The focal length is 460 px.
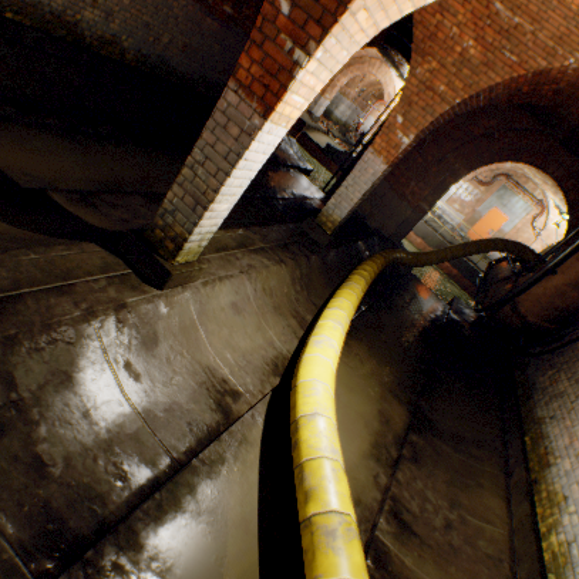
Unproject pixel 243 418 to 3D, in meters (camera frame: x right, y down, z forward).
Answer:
(-0.46, 1.30, 4.42)

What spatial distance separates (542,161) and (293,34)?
10227mm

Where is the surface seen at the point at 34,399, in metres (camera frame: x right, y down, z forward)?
(-1.65, 0.72, 2.81)

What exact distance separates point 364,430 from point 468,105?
18.7 ft

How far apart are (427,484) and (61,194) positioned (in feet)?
17.9

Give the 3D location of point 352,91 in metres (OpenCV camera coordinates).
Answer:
(4.15, -13.38, 32.61)

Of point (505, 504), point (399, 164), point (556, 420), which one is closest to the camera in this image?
point (505, 504)

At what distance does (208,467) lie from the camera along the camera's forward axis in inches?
145

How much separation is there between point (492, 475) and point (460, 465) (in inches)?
16.9

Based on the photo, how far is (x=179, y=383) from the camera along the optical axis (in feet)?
13.0

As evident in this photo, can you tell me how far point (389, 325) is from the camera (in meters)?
9.44

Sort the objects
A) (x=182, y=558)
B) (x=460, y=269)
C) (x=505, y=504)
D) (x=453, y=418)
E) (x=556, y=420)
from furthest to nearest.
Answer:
(x=460, y=269) > (x=453, y=418) > (x=556, y=420) > (x=505, y=504) > (x=182, y=558)

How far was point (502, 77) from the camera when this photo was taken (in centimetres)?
690

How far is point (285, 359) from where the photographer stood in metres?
5.52

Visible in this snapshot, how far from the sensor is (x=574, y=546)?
4.39m

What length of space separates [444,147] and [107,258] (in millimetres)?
10543

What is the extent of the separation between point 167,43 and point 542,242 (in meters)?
22.2

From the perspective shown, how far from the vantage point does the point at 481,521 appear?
5115 millimetres

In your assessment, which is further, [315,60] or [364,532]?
[364,532]

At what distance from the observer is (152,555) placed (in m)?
2.82

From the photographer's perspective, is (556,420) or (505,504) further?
(556,420)

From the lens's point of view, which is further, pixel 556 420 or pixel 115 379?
pixel 556 420

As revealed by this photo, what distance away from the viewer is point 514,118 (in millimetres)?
11723
